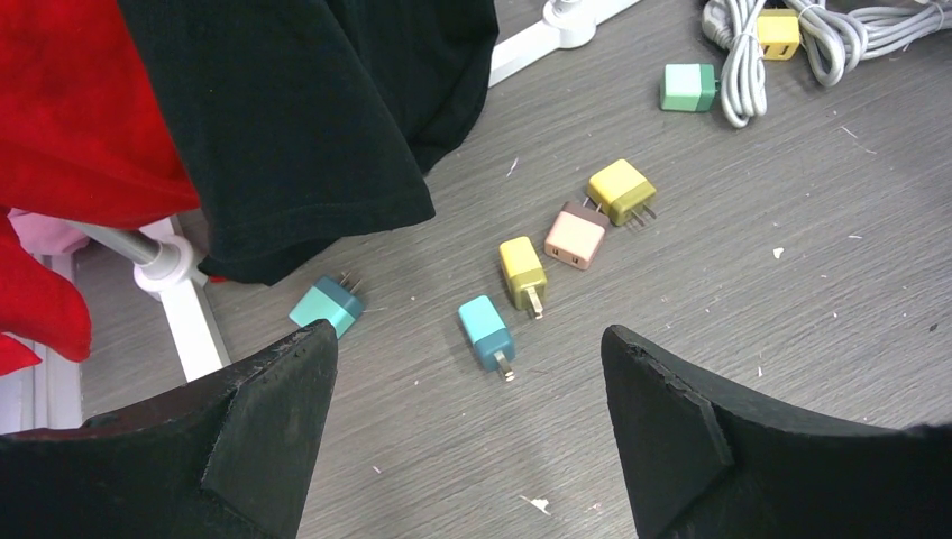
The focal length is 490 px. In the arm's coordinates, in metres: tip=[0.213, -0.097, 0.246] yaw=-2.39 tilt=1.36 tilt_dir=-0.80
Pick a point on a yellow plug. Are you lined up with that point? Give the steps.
Yellow plug: at (523, 272)
Going straight down, the gripper lands at: (505, 445)
Error right in the image ~ 0.019 m
Error up in the image ~ 0.119 m
Image right, in the arm's axes = (cos(yaw), sin(yaw)) = (cos(-2.39), sin(-2.39)) = (-0.731, -0.683)
Image up, in the arm's axes = (-sin(yaw), cos(yaw)) = (0.683, -0.731)
Move = error right * image right + error up * image up = 0.019 * (-0.731, -0.683) + 0.119 * (0.683, -0.731) = (0.067, -0.100) m
Goal = tip + move = (0.213, -0.097) + (0.067, -0.100) = (0.280, -0.197) m
Distance to move = sqrt(0.067**2 + (-0.100)**2) = 0.120 m
Lined up (within 0.02 m)? 0.120 >= 0.02, so no
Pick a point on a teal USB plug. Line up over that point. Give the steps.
Teal USB plug: at (328, 303)
Going straight down, the gripper lands at: (505, 445)
Error right in the image ~ -0.139 m
Error up in the image ~ 0.107 m
Image right, in the arm's axes = (cos(yaw), sin(yaw)) = (cos(-2.39), sin(-2.39)) = (-0.731, -0.683)
Image up, in the arm's axes = (-sin(yaw), cos(yaw)) = (0.683, -0.731)
Move = error right * image right + error up * image up = -0.139 * (-0.731, -0.683) + 0.107 * (0.683, -0.731) = (0.175, 0.017) m
Goal = tip + move = (0.213, -0.097) + (0.175, 0.017) = (0.388, -0.080) m
Distance to move = sqrt(0.175**2 + 0.017**2) = 0.176 m
Already lined up (within 0.02 m)? 0.176 >= 0.02, so no
